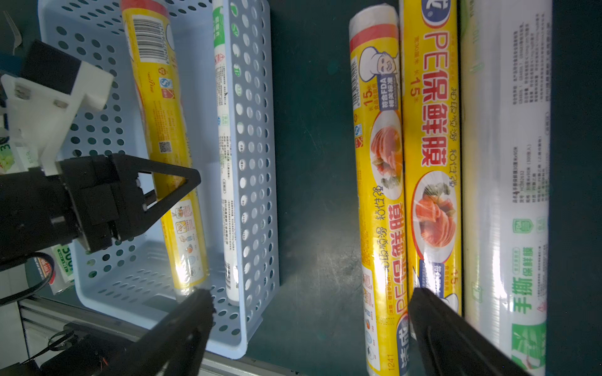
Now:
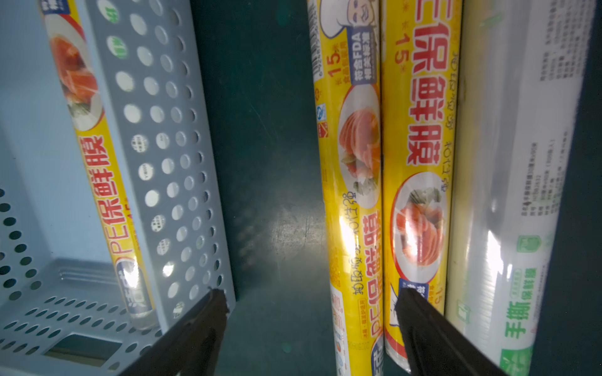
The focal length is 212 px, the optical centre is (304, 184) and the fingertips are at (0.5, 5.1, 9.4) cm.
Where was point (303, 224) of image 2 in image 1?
[340, 220]
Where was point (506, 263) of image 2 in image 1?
[506, 243]
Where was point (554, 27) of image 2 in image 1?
[518, 70]
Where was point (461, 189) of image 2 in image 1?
[468, 187]
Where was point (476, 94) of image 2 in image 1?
[471, 115]
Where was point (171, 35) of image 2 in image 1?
[261, 82]
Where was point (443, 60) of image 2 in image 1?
[444, 93]
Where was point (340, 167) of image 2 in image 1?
[371, 167]
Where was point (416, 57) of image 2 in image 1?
[425, 91]
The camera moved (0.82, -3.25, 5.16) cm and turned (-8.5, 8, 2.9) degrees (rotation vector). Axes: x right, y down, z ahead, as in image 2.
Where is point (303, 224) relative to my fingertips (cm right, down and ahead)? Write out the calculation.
In image 1: (340, 220)
Lens distortion: small
Without the rotation = (340, 220) rotated by (8.5, -8, -2.9) degrees = (311, 187)
Parallax in y = 187 − 224 = -37 px
Pixels from centre = 187 − 184 = 3 px
Depth = (focal length × move down − pixels from centre × move ahead) ÷ parallax = (212 × (-3.25) − 3 × 5.16) ÷ (-37) = (-689 − 15.48) ÷ (-37) = -704.48 ÷ (-37) = 19.0 cm
Right of the camera ≈ -0.1 cm
Down from the camera ≈ 3.4 cm
From the fingertips = (right, down, depth) − fingertips = (-0.1, 3.4, 19.0) − (0.5, 5.1, 9.4) = (-0.6, -1.7, 9.6) cm
Between the fingers? no
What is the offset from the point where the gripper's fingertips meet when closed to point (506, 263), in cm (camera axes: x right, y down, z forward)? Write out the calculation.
In image 1: (506, 243)
Lens distortion: small
Without the rotation = (506, 243) rotated by (8.5, -8, -2.9) degrees = (454, 198)
Parallax in y = 198 − 263 = -65 px
Pixels from centre = 198 − 184 = 14 px
Depth = (focal length × move down − pixels from centre × move ahead) ÷ parallax = (212 × (-3.25) − 14 × 5.16) ÷ (-65) = (-689 − 72.24) ÷ (-65) = -761.24 ÷ (-65) = 11.7 cm
Right of the camera ≈ 11.2 cm
Down from the camera ≈ 4.1 cm
From the fingertips = (right, down, depth) − fingertips = (11.2, 4.1, 11.7) − (0.5, 5.1, 9.4) = (10.7, -1.0, 2.3) cm
Between the fingers? no
